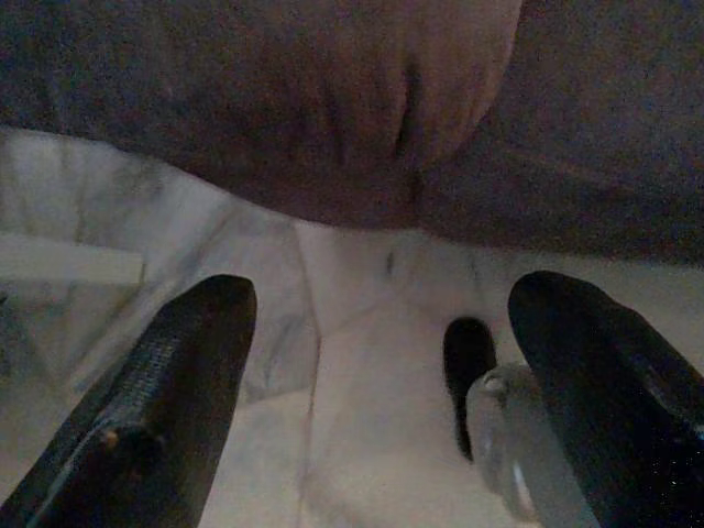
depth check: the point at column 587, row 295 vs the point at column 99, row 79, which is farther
the point at column 99, row 79
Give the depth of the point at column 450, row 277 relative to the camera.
about 0.637 metres
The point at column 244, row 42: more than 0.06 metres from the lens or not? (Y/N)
Y
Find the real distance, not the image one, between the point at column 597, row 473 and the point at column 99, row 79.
about 0.163 metres
